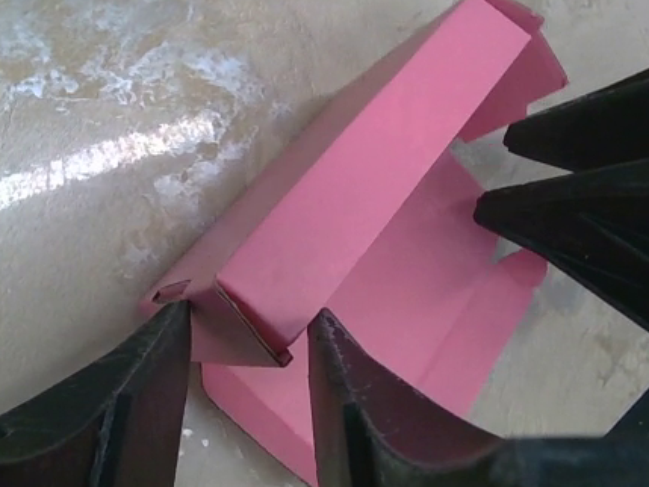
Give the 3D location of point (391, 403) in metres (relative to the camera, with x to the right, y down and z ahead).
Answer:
(0.009, 0.023, 0.087)

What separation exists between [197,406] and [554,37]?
28.0 cm

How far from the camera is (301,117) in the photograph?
0.237 metres

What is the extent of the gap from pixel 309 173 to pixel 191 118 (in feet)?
0.279

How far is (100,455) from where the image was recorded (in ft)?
0.225

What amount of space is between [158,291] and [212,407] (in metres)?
0.052

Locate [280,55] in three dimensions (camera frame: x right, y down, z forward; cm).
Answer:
(-1.8, -7.6, 23.4)

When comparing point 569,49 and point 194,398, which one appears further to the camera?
point 569,49

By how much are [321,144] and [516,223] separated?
0.300 ft

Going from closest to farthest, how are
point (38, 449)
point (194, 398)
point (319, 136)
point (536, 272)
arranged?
point (38, 449) < point (319, 136) < point (194, 398) < point (536, 272)

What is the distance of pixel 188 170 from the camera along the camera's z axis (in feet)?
0.682

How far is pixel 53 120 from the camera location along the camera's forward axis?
0.183 meters

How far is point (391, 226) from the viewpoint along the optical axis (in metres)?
0.251

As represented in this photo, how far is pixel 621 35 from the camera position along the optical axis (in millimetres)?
377

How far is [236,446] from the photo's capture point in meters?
0.210

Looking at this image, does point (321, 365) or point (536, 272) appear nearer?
point (321, 365)

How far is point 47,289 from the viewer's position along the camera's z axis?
0.584 feet

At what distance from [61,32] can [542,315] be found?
25.5 centimetres

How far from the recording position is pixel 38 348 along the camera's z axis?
0.576 ft

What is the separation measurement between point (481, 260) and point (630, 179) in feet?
0.302

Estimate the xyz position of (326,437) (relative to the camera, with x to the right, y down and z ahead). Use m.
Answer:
(0.000, 0.031, 0.097)

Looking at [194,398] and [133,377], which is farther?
[194,398]

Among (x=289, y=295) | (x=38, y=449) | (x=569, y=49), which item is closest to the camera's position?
(x=38, y=449)
